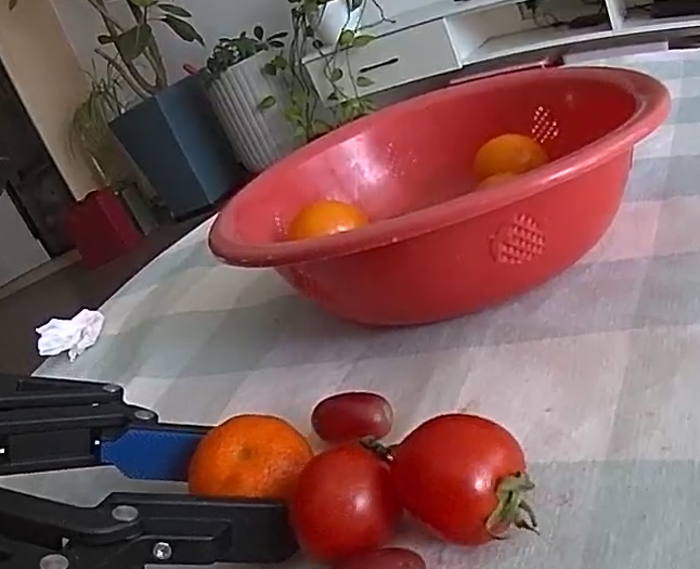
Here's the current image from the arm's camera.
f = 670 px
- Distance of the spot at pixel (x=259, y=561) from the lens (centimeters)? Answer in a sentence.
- The z-distance from the camera to the spot at pixel (x=259, y=561) is 17.4 cm.
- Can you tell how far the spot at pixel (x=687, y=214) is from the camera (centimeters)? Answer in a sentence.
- The estimated depth of the spot at pixel (x=687, y=214) from the camera is 25.6 cm.
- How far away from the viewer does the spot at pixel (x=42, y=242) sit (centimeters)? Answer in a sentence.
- The range from the camera to the spot at pixel (x=42, y=242) is 341.9 cm.
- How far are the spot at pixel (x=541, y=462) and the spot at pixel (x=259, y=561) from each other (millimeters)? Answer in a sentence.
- Taking depth into account, the spot at pixel (x=541, y=462) and the spot at pixel (x=259, y=561) are 84 mm apart.
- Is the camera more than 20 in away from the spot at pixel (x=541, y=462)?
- no
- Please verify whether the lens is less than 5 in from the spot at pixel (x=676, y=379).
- no
